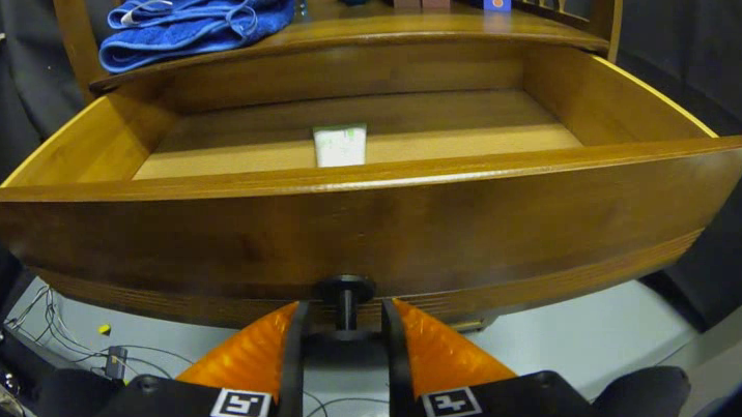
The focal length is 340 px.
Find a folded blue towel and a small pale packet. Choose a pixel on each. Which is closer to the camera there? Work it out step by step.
Folded blue towel: pixel (196, 24), depth ≈ 25.2 cm
Small pale packet: pixel (340, 145), depth ≈ 30.4 cm
Compare the depths: 25.2 < 30.4
Answer: folded blue towel
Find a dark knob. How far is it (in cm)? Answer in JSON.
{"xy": [346, 294], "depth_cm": 13.3}
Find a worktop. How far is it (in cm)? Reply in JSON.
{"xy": [403, 29], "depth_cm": 27.0}
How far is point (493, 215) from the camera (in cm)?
11.6
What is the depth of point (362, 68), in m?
0.390
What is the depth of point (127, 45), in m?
0.247
